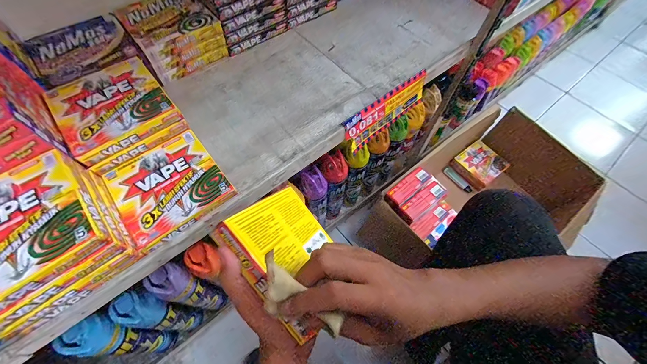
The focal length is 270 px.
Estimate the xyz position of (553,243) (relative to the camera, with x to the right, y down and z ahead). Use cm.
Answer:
(35.5, 9.5, 42.4)

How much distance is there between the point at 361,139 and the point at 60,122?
1.417ft

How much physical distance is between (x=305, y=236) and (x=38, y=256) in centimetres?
25.4

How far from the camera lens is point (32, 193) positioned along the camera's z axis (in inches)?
11.27

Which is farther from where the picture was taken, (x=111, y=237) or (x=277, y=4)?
(x=277, y=4)

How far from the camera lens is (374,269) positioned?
22.9 centimetres

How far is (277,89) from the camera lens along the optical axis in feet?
1.627

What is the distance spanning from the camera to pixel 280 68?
0.524 metres

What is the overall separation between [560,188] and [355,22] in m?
0.892

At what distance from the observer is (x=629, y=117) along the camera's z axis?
1535 millimetres

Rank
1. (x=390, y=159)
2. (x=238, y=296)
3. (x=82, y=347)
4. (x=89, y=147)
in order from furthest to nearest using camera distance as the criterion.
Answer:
(x=390, y=159) > (x=82, y=347) > (x=89, y=147) > (x=238, y=296)

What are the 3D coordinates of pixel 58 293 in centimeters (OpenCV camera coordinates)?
(-27.3, 11.5, 28.2)

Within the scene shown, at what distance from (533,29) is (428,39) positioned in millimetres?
842

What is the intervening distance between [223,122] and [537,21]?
4.228 feet

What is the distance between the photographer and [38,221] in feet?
0.892

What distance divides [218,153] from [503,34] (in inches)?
46.47

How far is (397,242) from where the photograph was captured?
2.225ft

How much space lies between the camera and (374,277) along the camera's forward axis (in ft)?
0.733

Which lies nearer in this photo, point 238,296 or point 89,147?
point 238,296

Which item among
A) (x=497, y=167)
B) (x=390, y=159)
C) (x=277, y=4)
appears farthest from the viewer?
(x=497, y=167)

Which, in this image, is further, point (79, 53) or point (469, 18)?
point (469, 18)

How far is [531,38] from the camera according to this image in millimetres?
1043

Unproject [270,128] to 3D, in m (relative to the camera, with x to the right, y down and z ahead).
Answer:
(-0.088, -0.088, 0.457)
